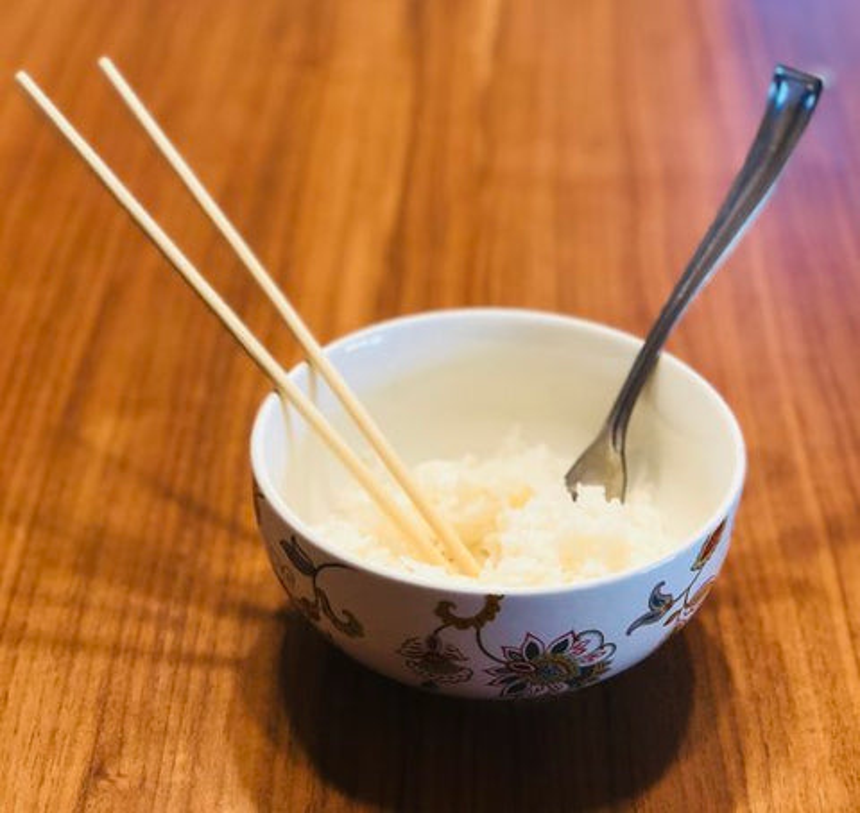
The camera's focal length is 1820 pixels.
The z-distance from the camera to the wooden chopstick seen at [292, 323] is 560 mm.
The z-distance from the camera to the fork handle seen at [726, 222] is 585 mm.
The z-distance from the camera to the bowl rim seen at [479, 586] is 483 mm.
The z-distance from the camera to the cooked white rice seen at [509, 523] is 549 mm.
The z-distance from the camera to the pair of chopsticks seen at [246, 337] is 543 mm.
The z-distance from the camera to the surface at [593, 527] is 537 mm.
